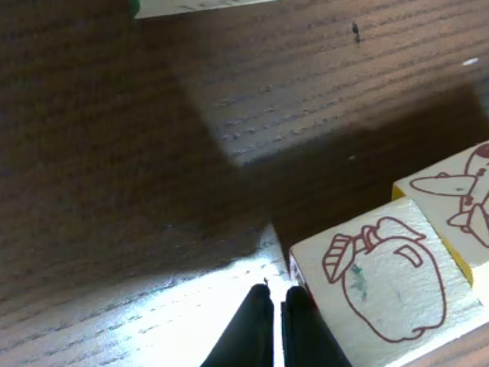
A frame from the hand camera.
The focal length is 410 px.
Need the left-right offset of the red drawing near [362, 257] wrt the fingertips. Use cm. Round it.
Right: 2 cm.
